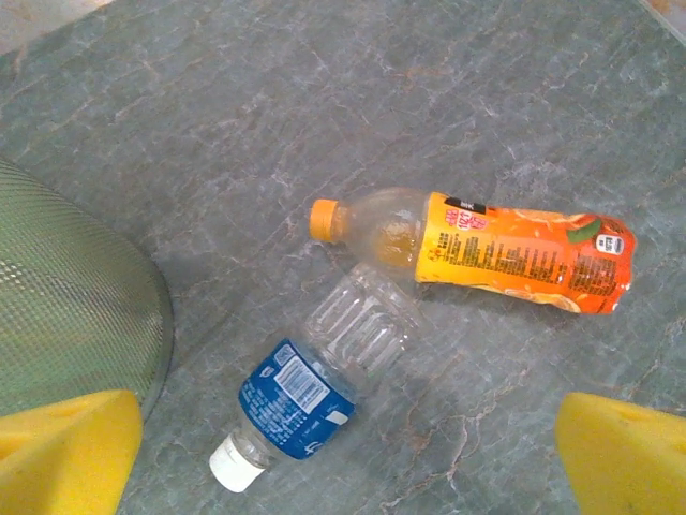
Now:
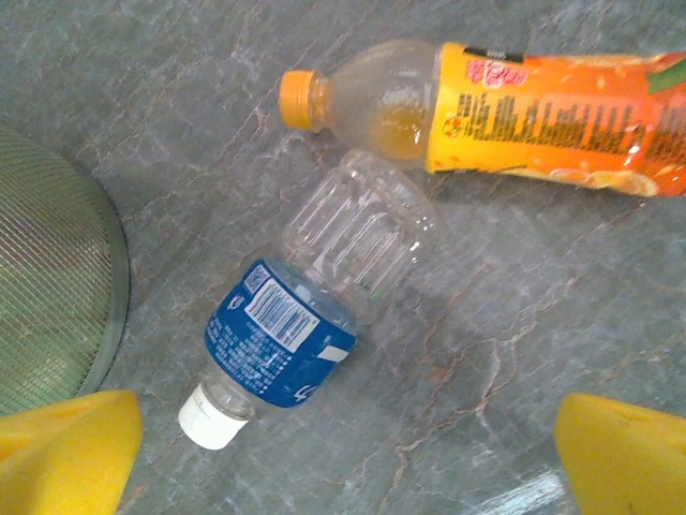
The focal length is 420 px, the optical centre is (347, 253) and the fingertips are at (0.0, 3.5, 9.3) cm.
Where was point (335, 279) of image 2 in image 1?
[344, 360]
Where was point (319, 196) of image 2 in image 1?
[335, 296]
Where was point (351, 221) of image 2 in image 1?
[357, 317]
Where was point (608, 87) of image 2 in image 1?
[541, 236]
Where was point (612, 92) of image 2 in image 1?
[544, 240]
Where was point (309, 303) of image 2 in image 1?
[323, 376]
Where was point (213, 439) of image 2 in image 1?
[236, 482]
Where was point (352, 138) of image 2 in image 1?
[360, 252]
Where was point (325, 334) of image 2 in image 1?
[333, 401]
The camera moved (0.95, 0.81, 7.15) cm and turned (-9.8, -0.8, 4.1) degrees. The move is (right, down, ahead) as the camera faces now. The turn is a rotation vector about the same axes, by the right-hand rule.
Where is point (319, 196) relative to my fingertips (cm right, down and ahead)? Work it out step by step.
In image 1: (335, 296)
Lens distortion: small
Corrected for the turn = (335, 296) rotated by (9.8, 0.8, -4.1) degrees = (341, 225)
Disparity in y = 225 - 196 = 29 px
Pixels from centre = 225 - 253 = -28 px
Depth = (focal length · move down - pixels from centre · move ahead) / disparity = (420 · 0.81 - (-28) · 7.15) / 29 = (340.2 - (-200.2)) / 29 = 540.4 / 29 = 18.6 cm
Right of the camera = (x - centre x) · depth / focal length = (319 - 347) · 18.6 / 420 = -1.2 cm
Down from the camera = (y - centre y) · depth / focal length = (196 - 253) · 18.6 / 420 = -2.5 cm
From the fingertips = (right, down, depth) - fingertips = (-1.2, -2.5, 18.6) - (0.0, 3.5, 9.3) = (-1.2, -6.0, 9.3) cm
Between the fingers? no
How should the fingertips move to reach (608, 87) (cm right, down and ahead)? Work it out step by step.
In image 1: (541, 236)
Lens distortion: small
Corrected for the turn = (541, 236) rotated by (9.8, 0.8, -4.1) degrees = (549, 148)
Disparity in y = 148 - 87 = 61 px
Pixels from centre = 148 - 253 = -105 px
Depth = (focal length · move down - pixels from centre · move ahead) / disparity = (420 · 0.81 - (-105) · 7.15) / 61 = (340.2 - (-750.75)) / 61 = 1090.95 / 61 = 17.9 cm
Right of the camera ≈ 11.3 cm
Down from the camera ≈ -7.2 cm
From the fingertips = (right, down, depth) - fingertips = (11.3, -7.2, 17.9) - (0.0, 3.5, 9.3) = (11.3, -10.7, 8.6) cm
Between the fingers? no
